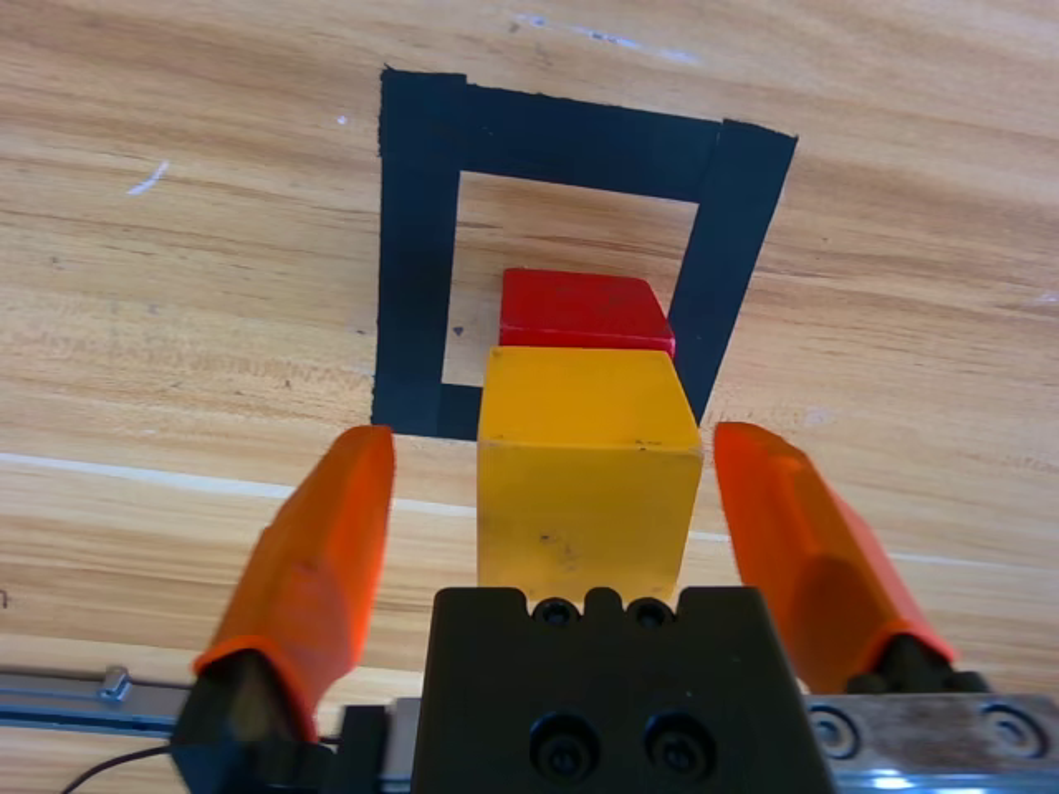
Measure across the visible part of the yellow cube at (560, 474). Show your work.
Physical size ~ 4.0 cm
Opposite edges: (479, 474), (699, 474)
Size in pixels = 699 - 479 = 220 px
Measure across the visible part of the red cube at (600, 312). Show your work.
Physical size ~ 3.9 cm
Opposite edges: (502, 305), (666, 318)
Size in pixels = sqrt((666 - 502)**2 + (318 - 305)**2) = 165 px
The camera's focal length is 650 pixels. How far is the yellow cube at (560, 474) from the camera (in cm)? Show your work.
Depth = focal length * physical size / size in pixels = 650 * 4.0 / 220 = 11.8 cm
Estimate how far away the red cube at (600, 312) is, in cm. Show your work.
Depth = focal length * physical size / size in pixels = 650 * 3.9 / 165 = 15.4 cm
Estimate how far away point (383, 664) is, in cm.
26.6
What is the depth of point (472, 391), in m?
0.20
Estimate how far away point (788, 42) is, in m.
0.15
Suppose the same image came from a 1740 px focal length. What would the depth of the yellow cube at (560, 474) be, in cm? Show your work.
Depth = focal length * physical size / size in pixels = 1740 * 4.0 / 220 = 31.6 cm
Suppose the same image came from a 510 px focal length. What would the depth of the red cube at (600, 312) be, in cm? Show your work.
Depth = focal length * physical size / size in pixels = 510 * 3.9 / 165 = 12.1 cm
